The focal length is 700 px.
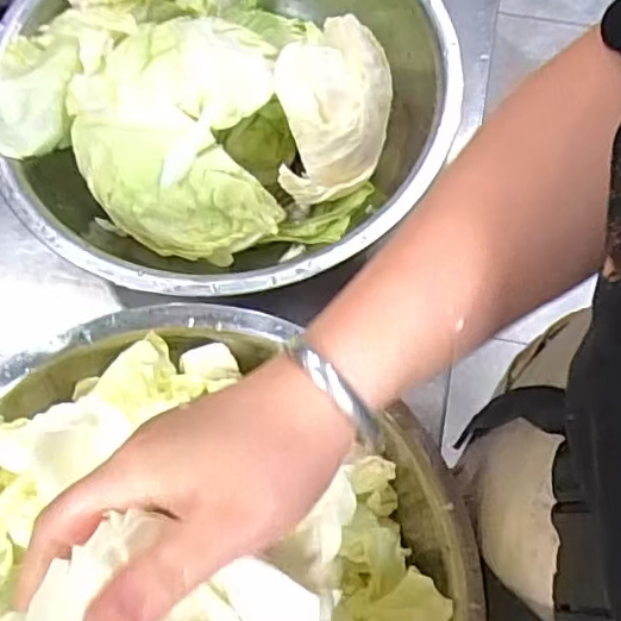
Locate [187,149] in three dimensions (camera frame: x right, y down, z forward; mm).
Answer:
(-83, -109, 474)

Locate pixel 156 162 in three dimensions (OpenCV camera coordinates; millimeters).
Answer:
(-105, -101, 479)

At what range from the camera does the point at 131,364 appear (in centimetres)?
44.4

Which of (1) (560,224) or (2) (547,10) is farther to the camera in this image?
(2) (547,10)

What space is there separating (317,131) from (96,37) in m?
0.169

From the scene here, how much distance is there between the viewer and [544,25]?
67.60 inches

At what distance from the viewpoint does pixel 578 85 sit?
0.302m

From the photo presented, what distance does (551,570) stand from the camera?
31.3 cm

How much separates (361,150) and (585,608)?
0.336 m

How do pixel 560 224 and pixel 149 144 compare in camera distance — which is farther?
pixel 149 144

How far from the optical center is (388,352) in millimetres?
281

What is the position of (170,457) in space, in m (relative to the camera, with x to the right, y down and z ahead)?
(-0.051, 0.053, 0.261)

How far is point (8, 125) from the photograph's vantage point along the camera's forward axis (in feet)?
1.633

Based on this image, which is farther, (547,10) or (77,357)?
(547,10)

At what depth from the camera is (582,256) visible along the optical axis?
0.297 m

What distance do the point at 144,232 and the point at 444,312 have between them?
31.6 centimetres

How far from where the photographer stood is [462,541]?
39.5 centimetres

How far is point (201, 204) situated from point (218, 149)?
4.2cm

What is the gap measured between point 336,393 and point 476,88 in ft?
1.409

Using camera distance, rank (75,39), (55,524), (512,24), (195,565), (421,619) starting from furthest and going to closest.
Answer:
1. (512,24)
2. (75,39)
3. (421,619)
4. (55,524)
5. (195,565)

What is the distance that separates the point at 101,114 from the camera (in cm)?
47.6

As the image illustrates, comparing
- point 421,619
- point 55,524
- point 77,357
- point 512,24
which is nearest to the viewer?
point 55,524

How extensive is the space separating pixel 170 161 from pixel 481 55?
315 millimetres
